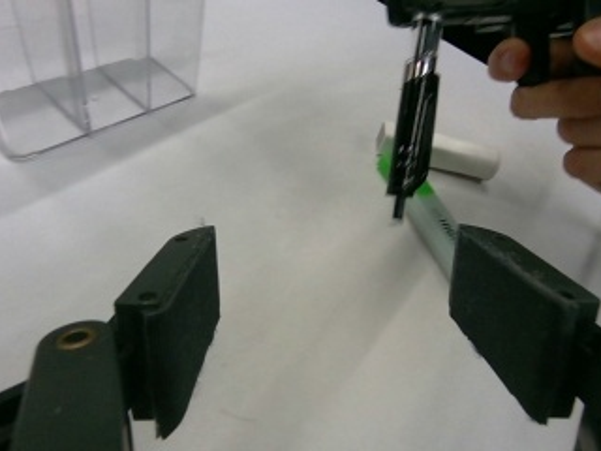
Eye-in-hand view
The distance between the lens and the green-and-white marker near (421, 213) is 0.256 m.
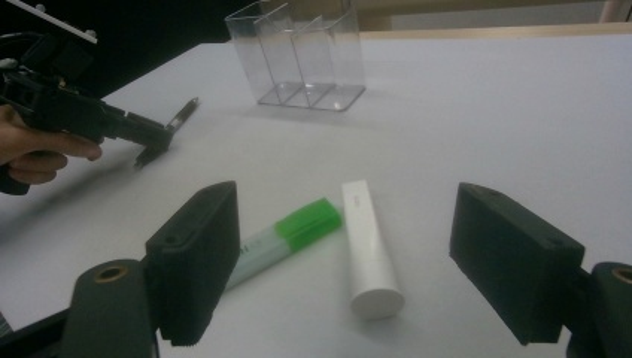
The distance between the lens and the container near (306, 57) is 0.317 m.
